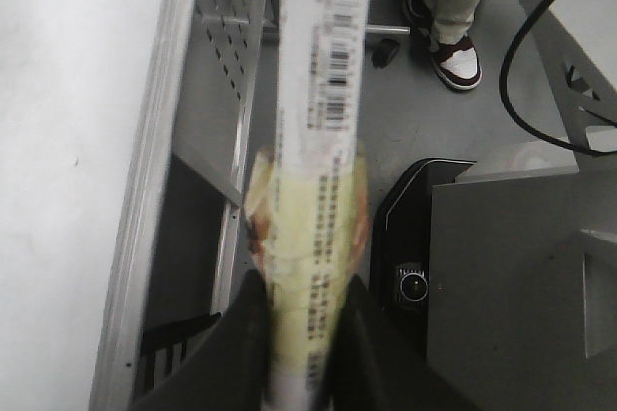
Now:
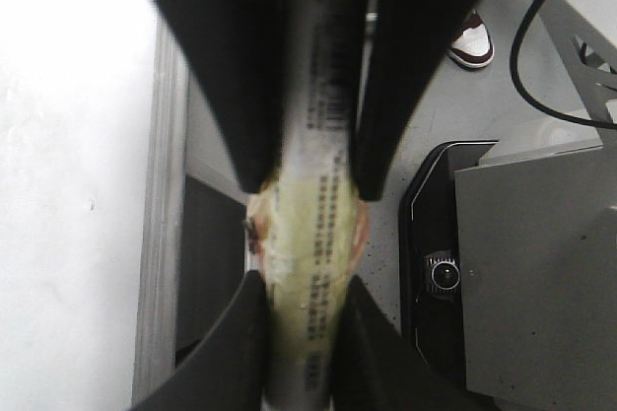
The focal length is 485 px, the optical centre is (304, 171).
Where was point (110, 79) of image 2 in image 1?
[109, 37]
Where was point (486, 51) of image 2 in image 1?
[473, 74]
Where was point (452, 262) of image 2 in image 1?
[422, 274]
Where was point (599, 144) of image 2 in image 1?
[575, 170]
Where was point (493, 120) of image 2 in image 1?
[473, 142]
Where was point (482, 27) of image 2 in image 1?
[472, 50]
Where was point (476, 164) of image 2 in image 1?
[454, 181]
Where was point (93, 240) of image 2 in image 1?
[74, 195]
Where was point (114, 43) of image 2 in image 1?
[117, 2]
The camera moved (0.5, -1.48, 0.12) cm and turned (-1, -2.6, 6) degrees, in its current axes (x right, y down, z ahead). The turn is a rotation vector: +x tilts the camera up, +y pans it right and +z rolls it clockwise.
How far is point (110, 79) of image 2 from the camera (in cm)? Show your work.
Same point in image 1: (109, 37)
Lens distortion: small
Without the rotation = (109, 37) rotated by (1, 2.6, -6) degrees = (120, 50)
Shift in y = 50 - 79 = -29 px
Pixels from centre = 50 - 171 = -121 px
Depth = (focal length × move down - pixels from centre × move ahead) / shift = (485 × (-1.48) - (-121) × 0.12) / (-29) = (-717.8 - (-14.52)) / (-29) = -703.28 / (-29) = 24.3 cm
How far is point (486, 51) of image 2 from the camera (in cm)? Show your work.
Same point in image 1: (473, 74)
Lens distortion: small
Without the rotation = (473, 74) rotated by (1, 2.6, -6) degrees = (487, 45)
Shift in y = 45 - 51 = -6 px, too small to triangulate
Depth ≈ 107.9 cm
